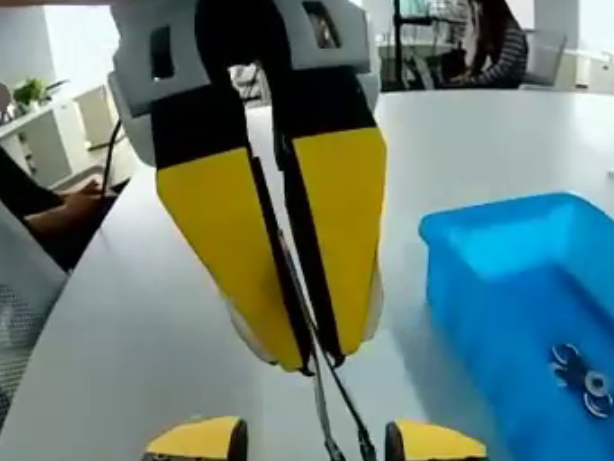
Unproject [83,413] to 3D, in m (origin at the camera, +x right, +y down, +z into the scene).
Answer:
(-0.122, 0.096, 0.163)

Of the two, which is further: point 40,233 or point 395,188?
point 40,233

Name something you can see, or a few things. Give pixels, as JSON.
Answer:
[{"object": "tweezers", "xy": [344, 442]}]

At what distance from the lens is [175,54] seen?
0.298 ft

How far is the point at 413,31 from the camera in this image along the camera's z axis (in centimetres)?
188.0

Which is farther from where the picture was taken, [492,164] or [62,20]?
[62,20]

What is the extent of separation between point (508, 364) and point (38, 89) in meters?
4.015

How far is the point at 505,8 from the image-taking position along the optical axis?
1568mm

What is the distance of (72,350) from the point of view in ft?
0.672

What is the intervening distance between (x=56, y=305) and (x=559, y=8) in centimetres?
461.2

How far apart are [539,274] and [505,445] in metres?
0.126

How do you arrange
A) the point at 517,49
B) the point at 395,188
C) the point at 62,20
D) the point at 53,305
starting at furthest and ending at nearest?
1. the point at 62,20
2. the point at 517,49
3. the point at 395,188
4. the point at 53,305

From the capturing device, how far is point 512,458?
0.121 meters

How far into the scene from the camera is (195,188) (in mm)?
75

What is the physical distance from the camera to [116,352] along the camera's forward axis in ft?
0.664

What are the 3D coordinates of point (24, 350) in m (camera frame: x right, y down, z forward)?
(-0.215, 0.086, 0.219)

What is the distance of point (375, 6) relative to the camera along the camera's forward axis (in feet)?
11.633
